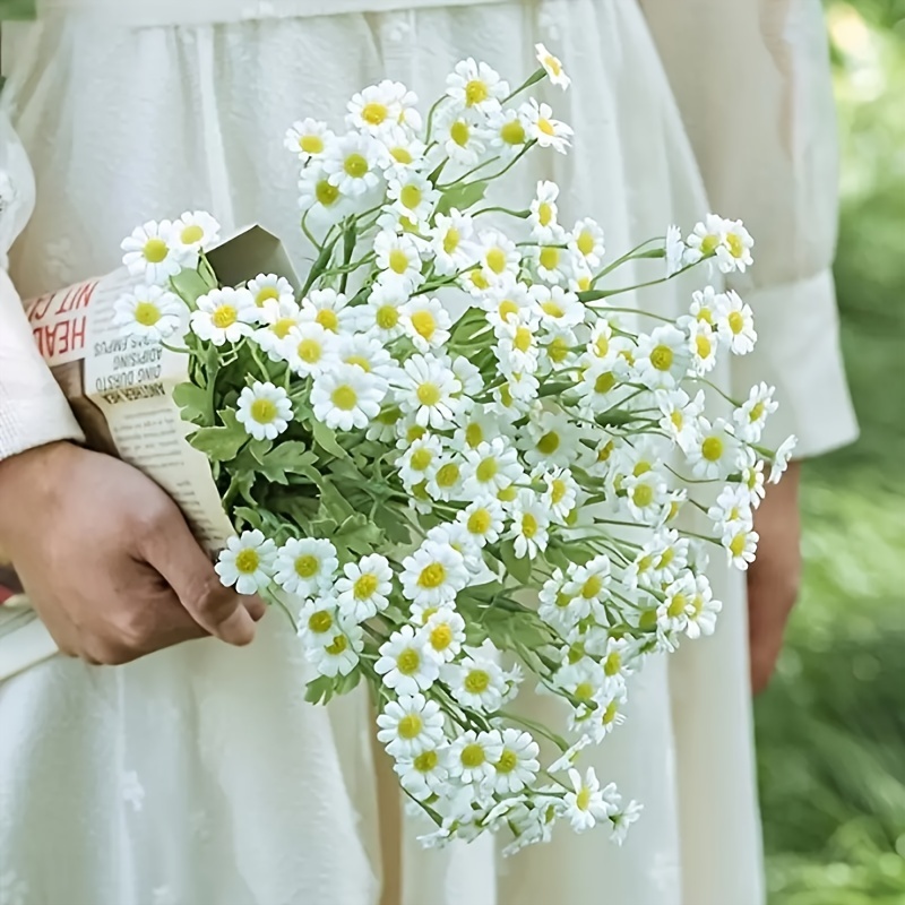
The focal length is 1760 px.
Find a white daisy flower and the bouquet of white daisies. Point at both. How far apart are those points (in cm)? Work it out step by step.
White daisy flower: pixel (429, 391), depth ≈ 83.4 cm
Bouquet of white daisies: pixel (468, 442), depth ≈ 86.0 cm
Gap in the image plane ≈ 3.1 cm
Depth gap = 86.0 - 83.4 = 2.6 cm
Total distance = √(gap in the image plane² + depth gap²) = √(3.1² + 2.6²) = 4.0 cm
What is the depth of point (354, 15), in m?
1.036
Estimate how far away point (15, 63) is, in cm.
107.3
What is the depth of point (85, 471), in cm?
95.2
